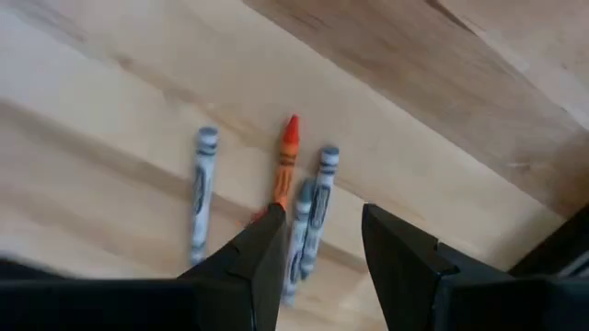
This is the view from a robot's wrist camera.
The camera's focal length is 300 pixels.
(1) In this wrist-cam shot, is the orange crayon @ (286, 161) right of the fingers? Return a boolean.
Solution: False
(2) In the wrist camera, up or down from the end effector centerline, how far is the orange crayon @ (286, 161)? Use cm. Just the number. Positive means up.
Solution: 0.5
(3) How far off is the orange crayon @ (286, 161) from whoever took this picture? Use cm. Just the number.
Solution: 14.8
